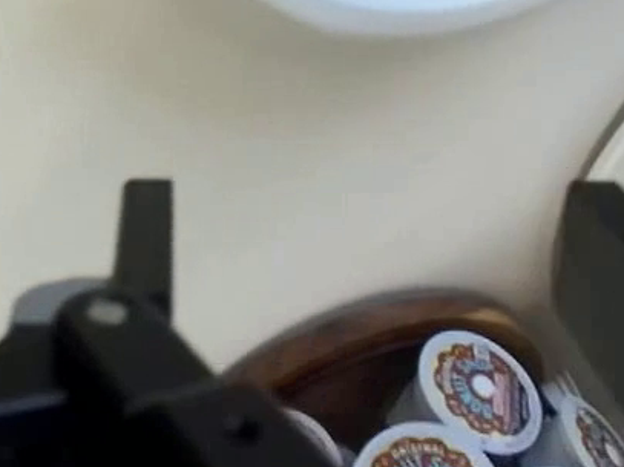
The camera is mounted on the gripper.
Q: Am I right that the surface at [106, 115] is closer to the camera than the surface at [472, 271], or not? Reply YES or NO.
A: YES
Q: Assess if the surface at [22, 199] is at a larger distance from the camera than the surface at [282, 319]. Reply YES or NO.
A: NO
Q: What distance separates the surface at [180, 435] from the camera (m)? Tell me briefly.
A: About 0.094 m.
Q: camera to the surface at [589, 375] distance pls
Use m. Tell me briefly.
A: Roughly 0.499 m from the viewpoint.
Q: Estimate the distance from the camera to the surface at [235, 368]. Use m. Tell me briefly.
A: Looks like 0.443 m.
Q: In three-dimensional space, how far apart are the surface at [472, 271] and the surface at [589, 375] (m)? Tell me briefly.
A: Straight line: 0.070 m.
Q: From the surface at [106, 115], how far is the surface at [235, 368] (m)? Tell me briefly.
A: Straight line: 0.144 m.
